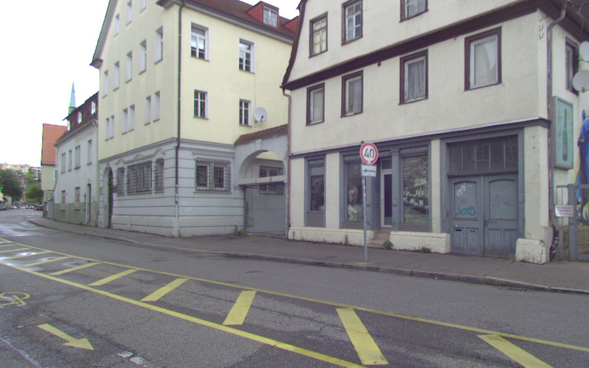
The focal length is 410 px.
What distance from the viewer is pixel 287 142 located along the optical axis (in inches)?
712

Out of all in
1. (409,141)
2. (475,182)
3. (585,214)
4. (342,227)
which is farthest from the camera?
(342,227)

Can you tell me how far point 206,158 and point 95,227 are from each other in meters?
12.9

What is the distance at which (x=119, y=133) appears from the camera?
24748 millimetres

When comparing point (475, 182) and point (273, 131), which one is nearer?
point (475, 182)

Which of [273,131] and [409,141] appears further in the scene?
[273,131]

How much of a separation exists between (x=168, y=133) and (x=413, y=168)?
11691 millimetres

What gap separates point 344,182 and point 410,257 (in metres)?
4.66

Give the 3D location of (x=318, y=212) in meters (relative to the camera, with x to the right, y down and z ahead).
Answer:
(0.99, 1.15, 16.45)

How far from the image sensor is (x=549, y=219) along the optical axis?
10408 millimetres

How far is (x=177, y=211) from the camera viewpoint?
19230mm

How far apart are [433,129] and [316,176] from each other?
18.2 feet

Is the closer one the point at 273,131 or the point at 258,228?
the point at 273,131

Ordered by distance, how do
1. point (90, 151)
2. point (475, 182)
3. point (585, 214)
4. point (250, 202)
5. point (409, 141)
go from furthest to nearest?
point (90, 151), point (250, 202), point (409, 141), point (475, 182), point (585, 214)

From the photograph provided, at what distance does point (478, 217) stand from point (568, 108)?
3.83 m

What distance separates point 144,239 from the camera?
62.3 ft

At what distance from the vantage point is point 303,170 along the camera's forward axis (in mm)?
17085

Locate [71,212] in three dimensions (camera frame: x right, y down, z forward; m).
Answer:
(-18.48, 2.35, 34.36)

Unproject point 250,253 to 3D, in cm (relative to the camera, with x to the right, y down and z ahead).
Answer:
(-142, 222, 1325)

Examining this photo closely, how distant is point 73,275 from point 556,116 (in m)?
12.5

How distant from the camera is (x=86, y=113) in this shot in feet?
113

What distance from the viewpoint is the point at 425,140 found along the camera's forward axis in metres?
12.9

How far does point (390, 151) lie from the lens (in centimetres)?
1385
